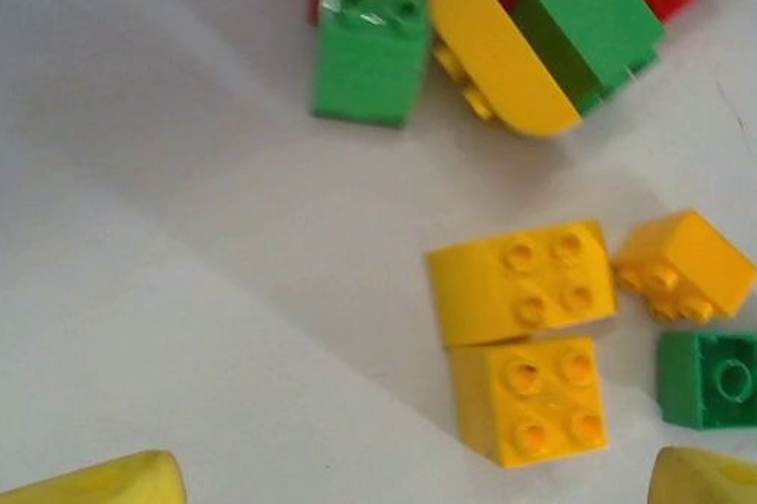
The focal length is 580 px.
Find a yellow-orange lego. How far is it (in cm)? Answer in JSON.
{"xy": [677, 263], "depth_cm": 17.9}
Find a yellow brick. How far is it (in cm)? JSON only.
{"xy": [529, 403], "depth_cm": 15.5}
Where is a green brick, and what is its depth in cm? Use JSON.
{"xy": [723, 381], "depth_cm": 19.3}
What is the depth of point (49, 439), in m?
0.164
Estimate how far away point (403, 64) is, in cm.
17.3
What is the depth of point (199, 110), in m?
0.184
